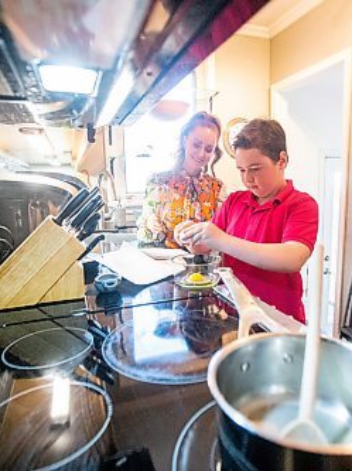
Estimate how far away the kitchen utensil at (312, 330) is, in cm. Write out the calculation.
Edges: (315, 247), (317, 441)
True size ≈ 22.9 cm
Size in pixels = √((317 - 315)² + (441 - 247)²) = 194 px
Focal length ≈ 340 px
Depth = focal length × true size / size in pixels = 340 × 22.9 / 194 = 40.1 cm
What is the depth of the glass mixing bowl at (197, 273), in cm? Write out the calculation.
Edges: (174, 278), (220, 278)
True size ≈ 16.6 cm
Size in pixels = 220 - 174 = 46 px
Depth = focal length × true size / size in pixels = 340 × 16.6 / 46 = 122.7 cm
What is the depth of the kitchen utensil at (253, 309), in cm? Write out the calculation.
Edges: (221, 267), (282, 331)
True size ≈ 16.5 cm
Size in pixels = √((282 - 221)² + (331 - 267)²) = 88 px
Depth = focal length × true size / size in pixels = 340 × 16.5 / 88 = 63.8 cm
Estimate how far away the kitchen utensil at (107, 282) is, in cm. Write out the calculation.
Edges: (93, 282), (121, 282)
True size ≈ 8.7 cm
Size in pixels = 121 - 93 = 28 px
Depth = focal length × true size / size in pixels = 340 × 8.7 / 28 = 105.6 cm
